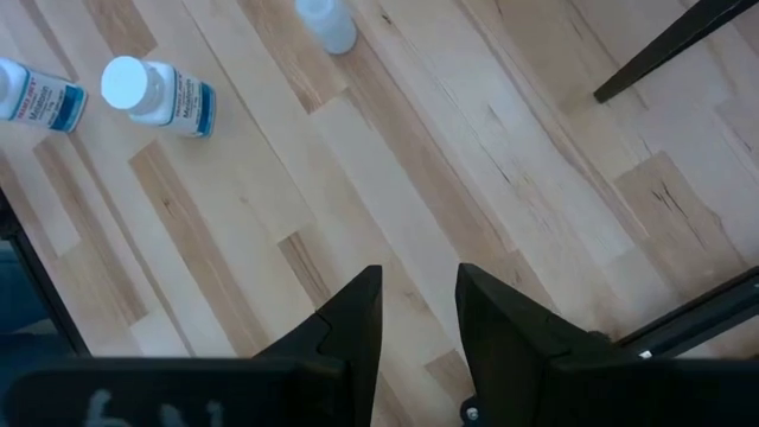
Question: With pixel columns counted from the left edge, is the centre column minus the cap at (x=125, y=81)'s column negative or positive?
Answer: positive

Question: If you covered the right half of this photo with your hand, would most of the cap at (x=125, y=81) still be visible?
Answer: yes

